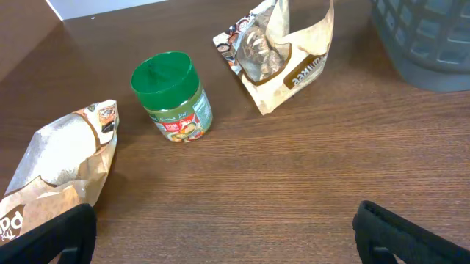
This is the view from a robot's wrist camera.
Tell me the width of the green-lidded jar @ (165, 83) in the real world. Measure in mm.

61 mm

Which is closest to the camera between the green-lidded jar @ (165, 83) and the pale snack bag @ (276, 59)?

The green-lidded jar

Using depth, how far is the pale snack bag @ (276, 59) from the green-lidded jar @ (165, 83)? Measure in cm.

14.1 cm

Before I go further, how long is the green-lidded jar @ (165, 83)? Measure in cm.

10.1 cm

